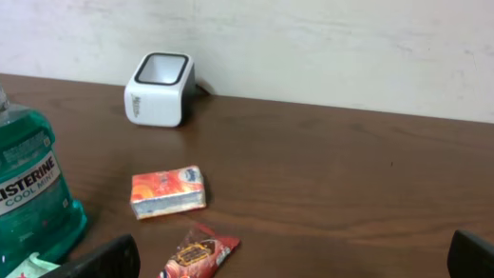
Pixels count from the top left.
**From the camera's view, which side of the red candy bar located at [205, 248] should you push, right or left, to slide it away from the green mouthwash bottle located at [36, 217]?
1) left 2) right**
1

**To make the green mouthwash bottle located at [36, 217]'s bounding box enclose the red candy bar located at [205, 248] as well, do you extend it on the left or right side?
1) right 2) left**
1

